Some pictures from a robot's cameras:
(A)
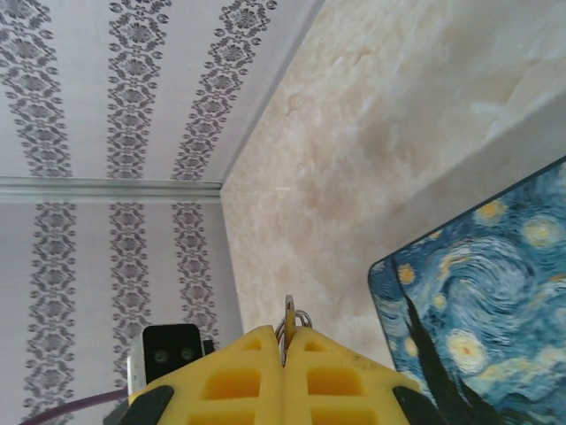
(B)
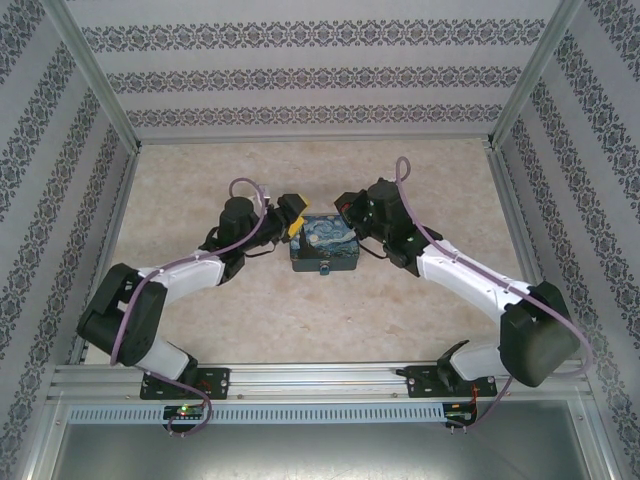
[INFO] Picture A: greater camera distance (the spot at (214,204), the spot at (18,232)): spot at (214,204)
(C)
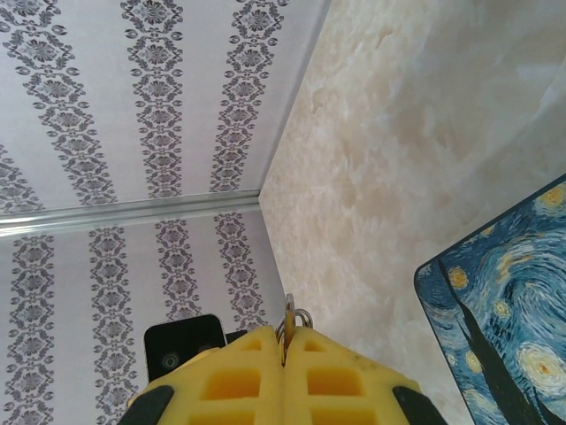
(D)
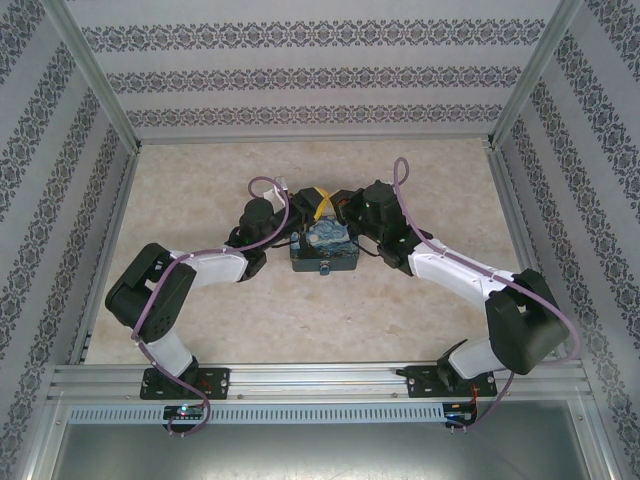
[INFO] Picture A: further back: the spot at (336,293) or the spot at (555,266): spot at (336,293)
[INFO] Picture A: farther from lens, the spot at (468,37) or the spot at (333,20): spot at (333,20)
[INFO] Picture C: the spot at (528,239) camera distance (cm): 15
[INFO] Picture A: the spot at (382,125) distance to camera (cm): 35
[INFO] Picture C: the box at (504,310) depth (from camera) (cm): 17
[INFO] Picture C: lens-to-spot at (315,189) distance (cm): 52
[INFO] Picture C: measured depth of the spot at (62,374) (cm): 62
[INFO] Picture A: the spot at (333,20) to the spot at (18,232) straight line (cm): 68
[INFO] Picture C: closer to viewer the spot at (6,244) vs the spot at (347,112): spot at (347,112)
